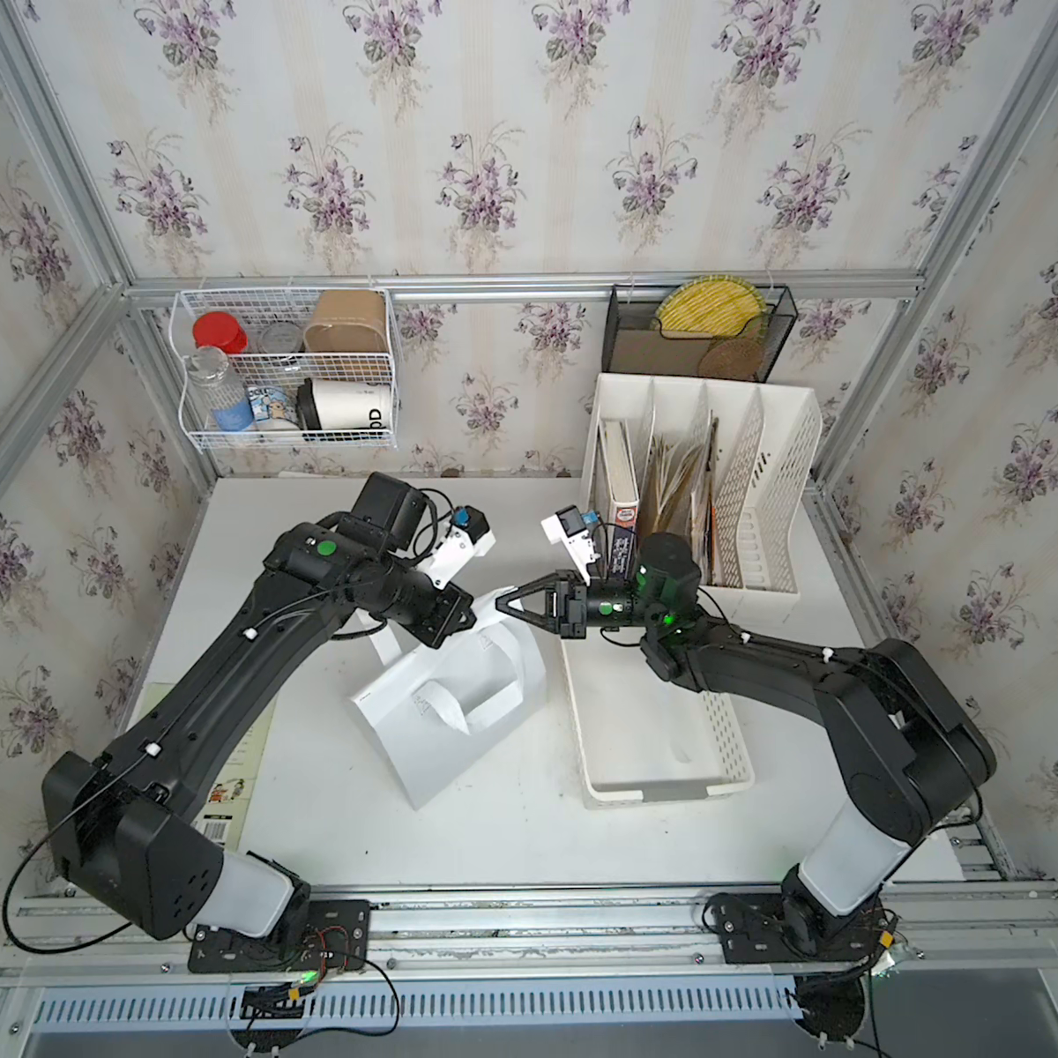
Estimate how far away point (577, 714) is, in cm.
83.4
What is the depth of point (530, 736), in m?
0.90
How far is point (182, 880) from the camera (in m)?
0.43
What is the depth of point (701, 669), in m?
0.66
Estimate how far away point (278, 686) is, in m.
0.49
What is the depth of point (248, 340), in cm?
96.0
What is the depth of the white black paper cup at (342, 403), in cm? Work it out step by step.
Real size ≈ 13.7 cm
Edge pixels: (294, 403), (391, 403)
Size in pixels = 391 - 294 = 97 px
Focal length ≈ 640 px
Distance = focal length · real size / size in pixels = 640 · 13.7 / 97 = 90.4 cm
